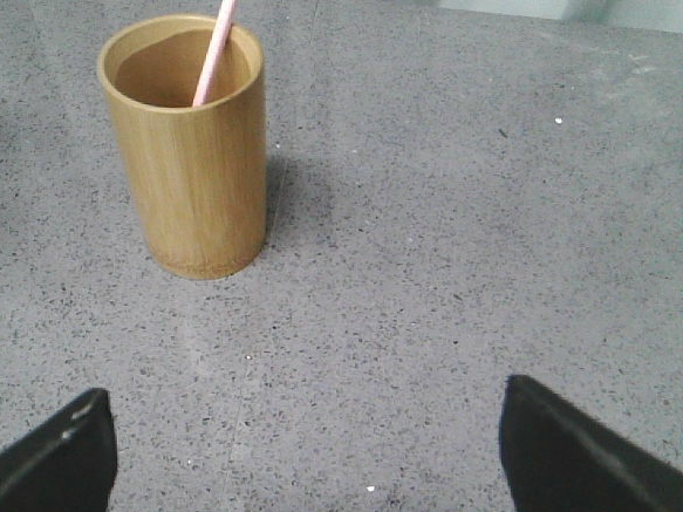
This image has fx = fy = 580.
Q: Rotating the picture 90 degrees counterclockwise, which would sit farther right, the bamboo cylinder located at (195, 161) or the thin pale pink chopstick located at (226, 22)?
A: the bamboo cylinder
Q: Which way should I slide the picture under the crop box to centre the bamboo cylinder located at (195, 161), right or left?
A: right
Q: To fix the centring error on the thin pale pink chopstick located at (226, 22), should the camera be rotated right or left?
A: left
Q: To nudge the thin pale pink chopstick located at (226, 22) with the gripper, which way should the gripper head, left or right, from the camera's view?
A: left
